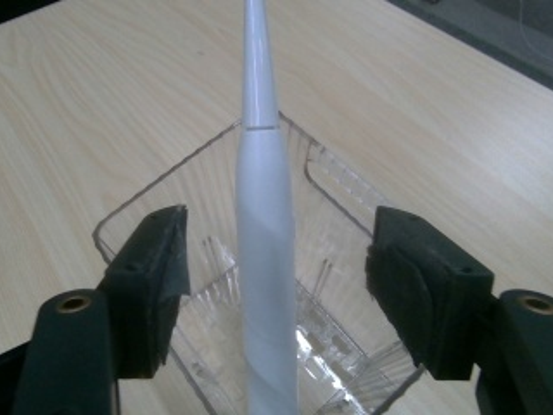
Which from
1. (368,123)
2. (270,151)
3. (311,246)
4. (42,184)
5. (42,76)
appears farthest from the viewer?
(42,76)

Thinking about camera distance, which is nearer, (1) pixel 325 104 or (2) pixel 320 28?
(1) pixel 325 104

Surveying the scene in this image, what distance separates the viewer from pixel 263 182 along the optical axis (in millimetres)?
125

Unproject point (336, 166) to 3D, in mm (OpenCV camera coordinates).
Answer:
(22, -15, 144)

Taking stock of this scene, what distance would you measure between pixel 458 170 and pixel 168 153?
0.222 m

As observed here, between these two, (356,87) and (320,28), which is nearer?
(356,87)

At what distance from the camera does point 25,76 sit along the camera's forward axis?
340 millimetres

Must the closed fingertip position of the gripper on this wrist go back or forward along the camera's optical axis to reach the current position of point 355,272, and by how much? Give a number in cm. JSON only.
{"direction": "forward", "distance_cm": 6.7}

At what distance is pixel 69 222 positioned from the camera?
0.845ft

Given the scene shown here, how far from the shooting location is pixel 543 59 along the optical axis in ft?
4.516

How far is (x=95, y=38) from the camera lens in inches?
14.66

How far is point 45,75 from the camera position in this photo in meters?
0.342

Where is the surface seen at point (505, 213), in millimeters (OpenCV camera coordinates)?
(157, 4, 272)

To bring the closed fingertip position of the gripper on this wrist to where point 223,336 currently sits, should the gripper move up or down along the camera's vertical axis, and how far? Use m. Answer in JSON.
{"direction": "down", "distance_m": 0.070}

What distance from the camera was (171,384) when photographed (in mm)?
205

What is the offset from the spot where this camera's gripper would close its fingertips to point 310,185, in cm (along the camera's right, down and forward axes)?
(1.5, -1.6, 5.2)

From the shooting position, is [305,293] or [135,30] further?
[135,30]

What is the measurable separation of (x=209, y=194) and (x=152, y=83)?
21.4cm

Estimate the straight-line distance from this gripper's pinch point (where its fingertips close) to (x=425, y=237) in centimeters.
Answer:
4.4

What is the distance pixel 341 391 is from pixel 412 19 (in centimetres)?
36.1

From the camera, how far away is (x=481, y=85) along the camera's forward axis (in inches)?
13.50

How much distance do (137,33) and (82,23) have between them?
0.068 metres

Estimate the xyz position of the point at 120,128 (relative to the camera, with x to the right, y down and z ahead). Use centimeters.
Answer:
(-13.2, -6.6, 30.6)

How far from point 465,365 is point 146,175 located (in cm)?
25.3

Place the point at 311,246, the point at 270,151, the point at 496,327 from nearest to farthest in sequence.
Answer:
the point at 496,327 < the point at 270,151 < the point at 311,246

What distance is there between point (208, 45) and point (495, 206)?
28.8 cm

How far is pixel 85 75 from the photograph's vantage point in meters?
0.342
